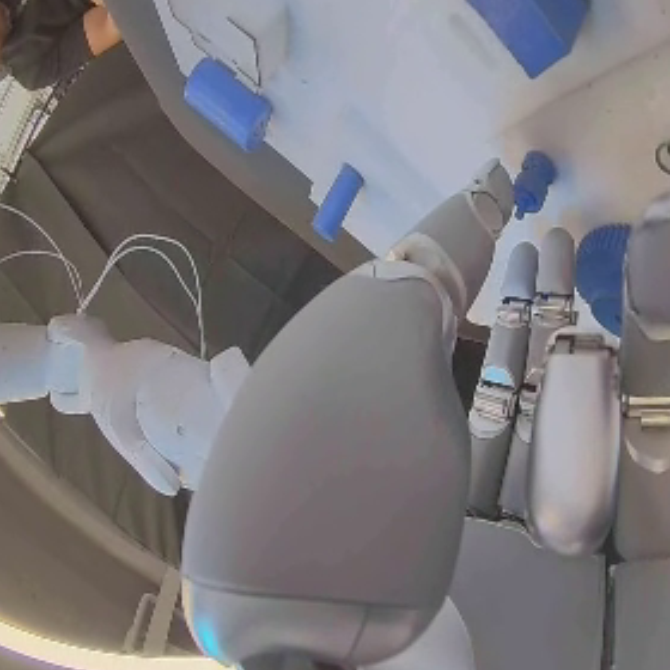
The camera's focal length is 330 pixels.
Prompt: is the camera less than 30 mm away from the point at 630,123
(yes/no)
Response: no

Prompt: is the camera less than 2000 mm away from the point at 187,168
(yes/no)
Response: yes

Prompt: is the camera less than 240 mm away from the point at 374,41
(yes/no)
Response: yes

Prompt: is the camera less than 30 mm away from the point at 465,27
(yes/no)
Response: no

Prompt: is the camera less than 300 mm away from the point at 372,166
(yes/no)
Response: yes

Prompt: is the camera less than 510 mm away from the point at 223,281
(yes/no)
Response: no

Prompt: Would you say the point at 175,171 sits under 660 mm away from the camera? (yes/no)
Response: no

